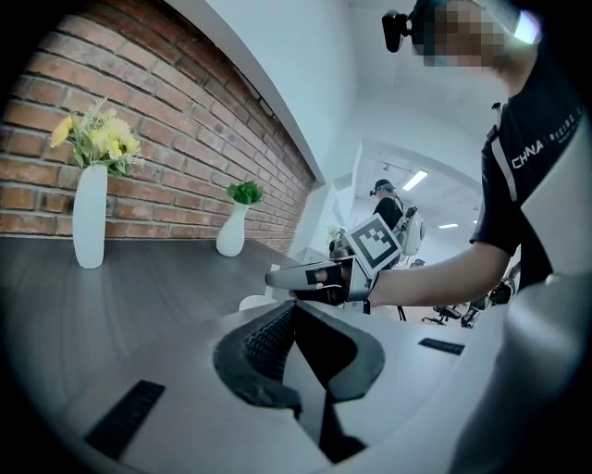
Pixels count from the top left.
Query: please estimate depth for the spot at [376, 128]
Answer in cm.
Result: 126.3
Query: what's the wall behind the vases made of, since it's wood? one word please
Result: brick
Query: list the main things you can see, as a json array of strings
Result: ["vase with yellow flowers", "vase with green leaves", "brick wall", "table", "black gripper jaws", "black and white square marker", "person in a dark shirt", "person in a cap", "ceiling light"]
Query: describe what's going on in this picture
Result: a fisheye view shows a dark tabletop by a wall, with two white vases holding flowers and greenery. a person in a dark shirt is reaching over the table with a device on their hand that has a black and white square marker on it. another person in a cap stands further back in a bright room, and black gripper jaws fill the front of the view.
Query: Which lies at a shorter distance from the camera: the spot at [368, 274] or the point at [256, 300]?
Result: spot at [368, 274]
